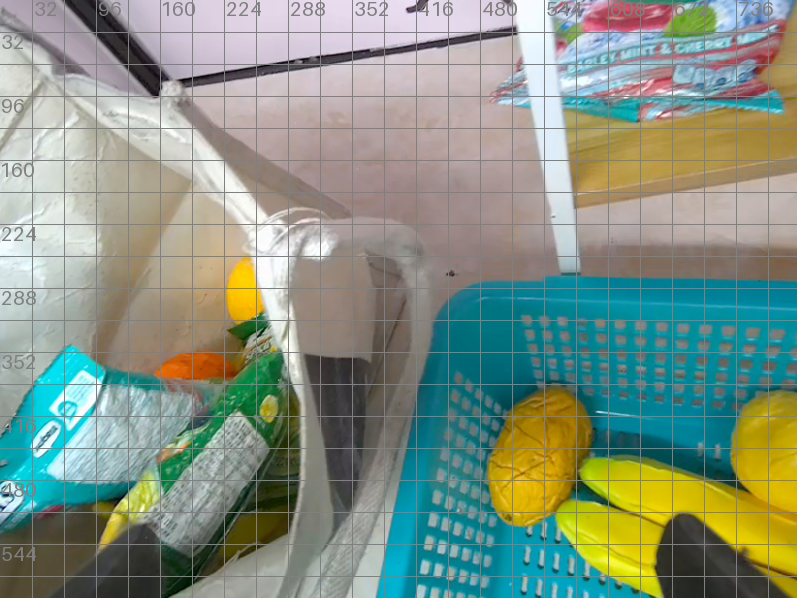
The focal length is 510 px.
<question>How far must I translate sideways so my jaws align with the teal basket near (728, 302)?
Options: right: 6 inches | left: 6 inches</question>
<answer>right: 6 inches</answer>
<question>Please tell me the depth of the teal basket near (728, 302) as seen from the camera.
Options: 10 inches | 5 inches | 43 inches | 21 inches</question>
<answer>10 inches</answer>
